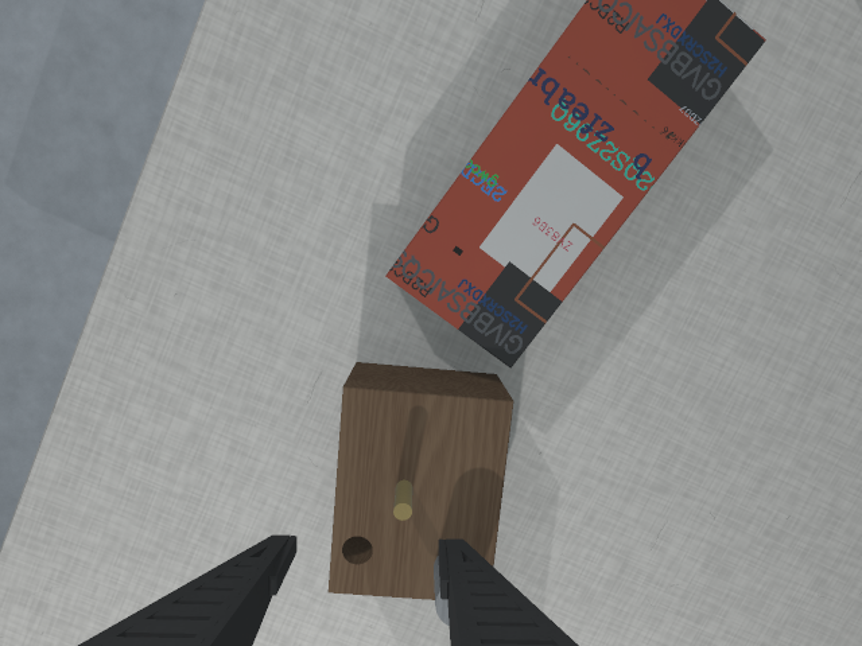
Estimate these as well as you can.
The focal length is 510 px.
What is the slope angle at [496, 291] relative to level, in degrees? Approximately 0 deg
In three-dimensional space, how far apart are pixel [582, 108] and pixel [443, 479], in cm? Approximately 19 centimeters
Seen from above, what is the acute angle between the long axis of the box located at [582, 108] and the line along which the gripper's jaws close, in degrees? Approximately 55 deg
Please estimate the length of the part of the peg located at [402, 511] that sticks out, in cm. Approximately 2 centimeters
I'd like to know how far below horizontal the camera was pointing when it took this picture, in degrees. Approximately 82 deg
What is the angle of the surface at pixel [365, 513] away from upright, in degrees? Approximately 90 deg
